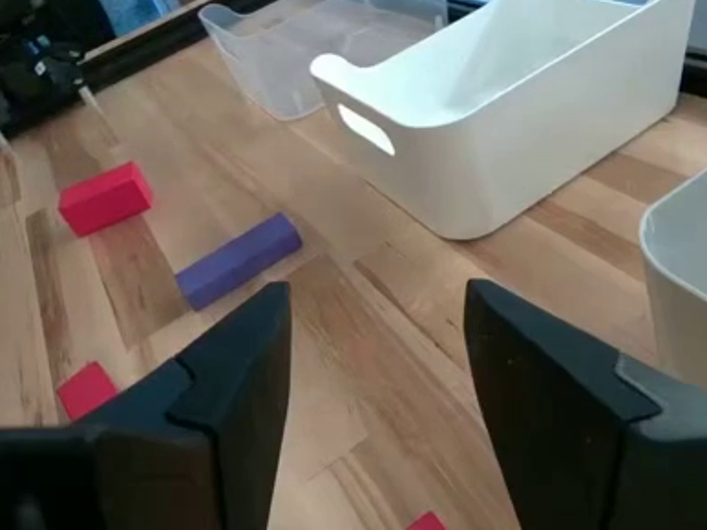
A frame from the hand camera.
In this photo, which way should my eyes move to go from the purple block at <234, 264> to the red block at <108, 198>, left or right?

left

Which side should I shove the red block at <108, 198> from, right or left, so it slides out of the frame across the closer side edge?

right

